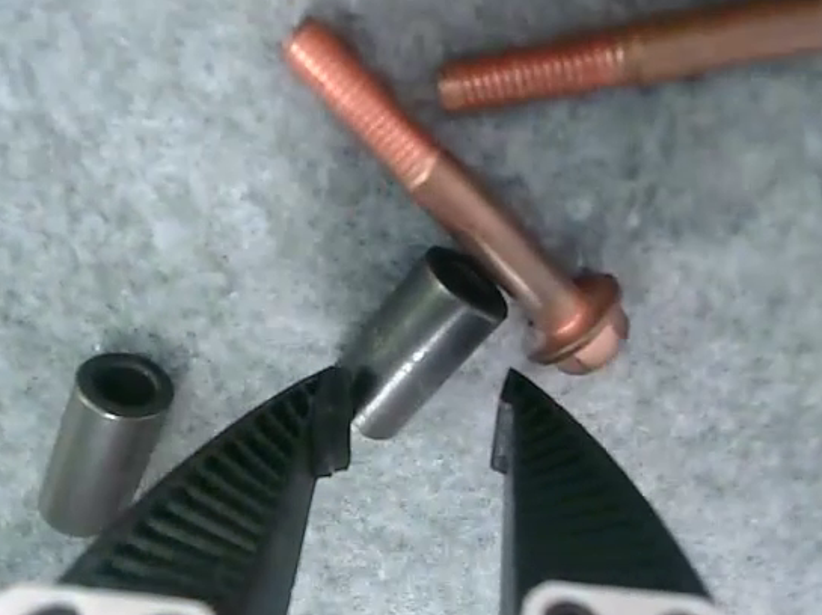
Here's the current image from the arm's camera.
The true width of the loose sleeve located at 424,339 is 0.6 inches.
In the real world, the longest dimension of the loose sleeve located at 424,339 is about 1.3 inches.
From the loose sleeve located at 424,339 to the flanged bolt located at 427,174 it is 1.1 inches.
